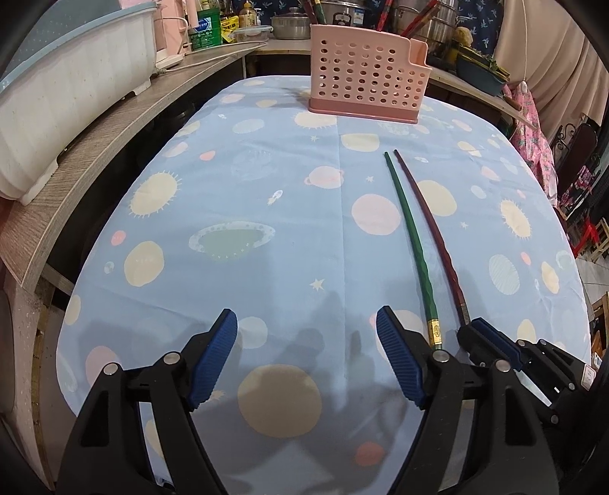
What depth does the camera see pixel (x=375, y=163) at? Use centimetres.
Approx. 25.0 centimetres
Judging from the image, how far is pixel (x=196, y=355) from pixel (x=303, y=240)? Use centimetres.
Approx. 13.6 centimetres
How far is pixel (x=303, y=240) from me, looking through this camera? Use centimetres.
Approx. 19.2 centimetres
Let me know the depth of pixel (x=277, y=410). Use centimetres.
Approx. 12.3 centimetres
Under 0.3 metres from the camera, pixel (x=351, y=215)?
Yes
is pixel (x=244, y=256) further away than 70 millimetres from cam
Yes
